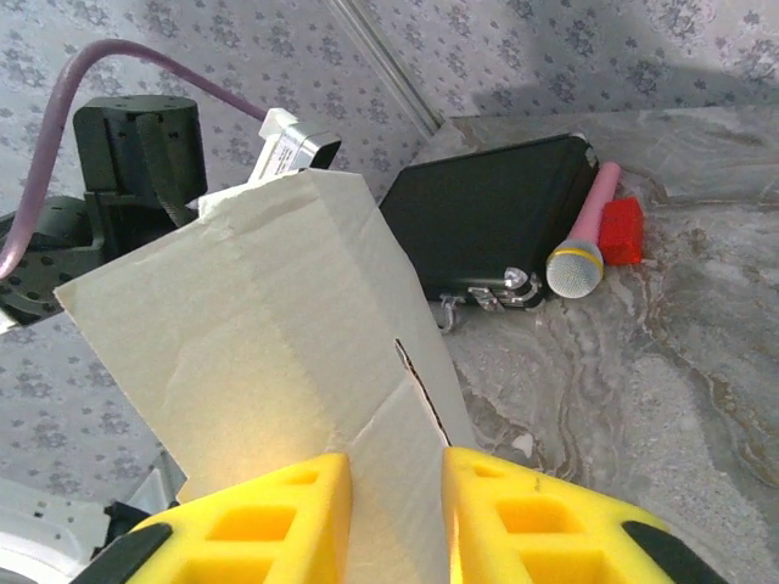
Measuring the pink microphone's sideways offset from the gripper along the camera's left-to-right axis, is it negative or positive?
positive
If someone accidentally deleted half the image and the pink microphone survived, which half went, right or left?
left
